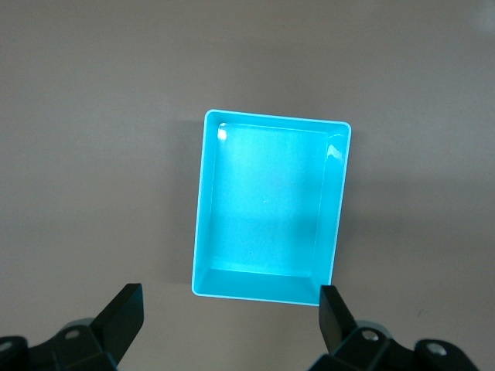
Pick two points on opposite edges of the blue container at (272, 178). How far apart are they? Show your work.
Real span ≈ 24.5 cm
Edge pixels: (198, 201), (339, 215)
Span in the image = √((339 − 198)² + (215 − 201)²) = 142 px
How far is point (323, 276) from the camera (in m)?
0.549
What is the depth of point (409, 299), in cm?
63.6
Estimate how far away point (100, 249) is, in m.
0.613
